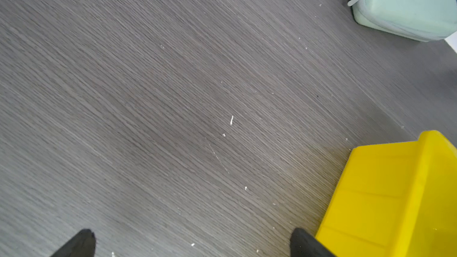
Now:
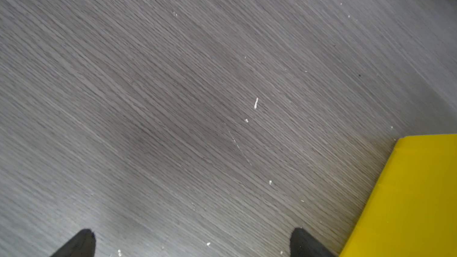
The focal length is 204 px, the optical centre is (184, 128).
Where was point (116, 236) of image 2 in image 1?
[110, 240]
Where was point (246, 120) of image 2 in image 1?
[223, 134]
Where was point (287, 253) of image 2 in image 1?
[262, 252]
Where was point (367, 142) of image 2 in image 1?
[327, 152]
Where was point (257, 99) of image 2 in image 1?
[232, 117]
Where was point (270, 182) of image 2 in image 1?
[245, 188]
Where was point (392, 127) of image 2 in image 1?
[347, 139]
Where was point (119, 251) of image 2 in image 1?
[112, 253]
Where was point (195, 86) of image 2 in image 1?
[180, 106]
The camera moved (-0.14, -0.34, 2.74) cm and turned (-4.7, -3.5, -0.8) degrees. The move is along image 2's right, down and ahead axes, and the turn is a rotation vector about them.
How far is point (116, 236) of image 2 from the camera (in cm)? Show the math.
In image 1: (110, 240)
Lens distortion: small, but non-square pixels can throw off triangulation
Estimated depth ≈ 14.9 cm
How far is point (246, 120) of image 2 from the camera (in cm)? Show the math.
In image 1: (223, 134)
Lens distortion: small
Without the rotation = (223, 134) rotated by (4.7, 3.5, 0.8) degrees = (236, 118)
Shift in x = 236 - 246 = -10 px
Pixels from centre = 236 - 184 = 52 px
Depth = (focal length * move right - pixels from centre * move ahead) / shift = (204 * (-0.14) - 52 * 2.74) / (-10) = (-28.56 - 142.48) / (-10) = -171.04 / (-10) = 17.1 cm
